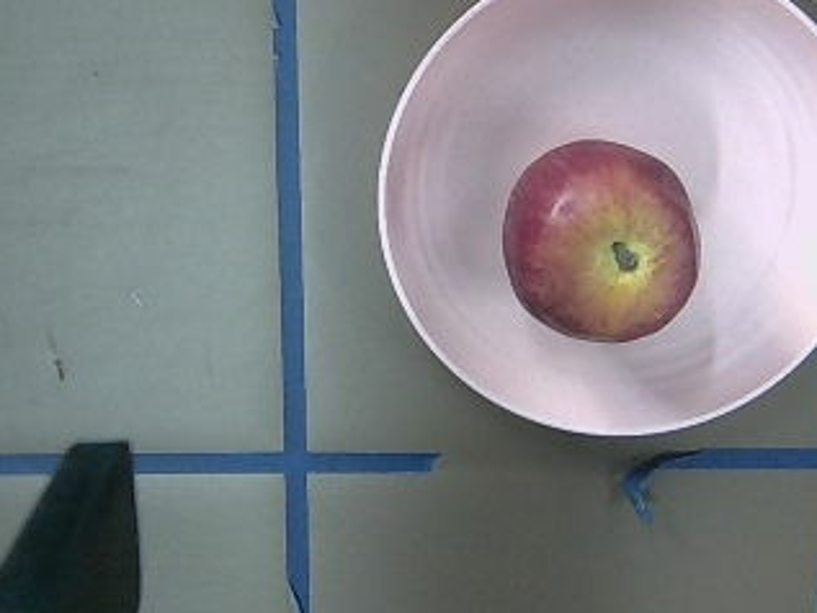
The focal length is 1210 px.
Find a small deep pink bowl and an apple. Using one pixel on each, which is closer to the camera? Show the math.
Small deep pink bowl: at (658, 52), depth ≈ 47.9 cm
Apple: at (601, 222), depth ≈ 42.8 cm
Compare the depths: 42.8 < 47.9
Closer to the camera: apple
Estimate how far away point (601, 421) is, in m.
0.49
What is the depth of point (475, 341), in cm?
49.6
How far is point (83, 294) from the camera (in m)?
0.51
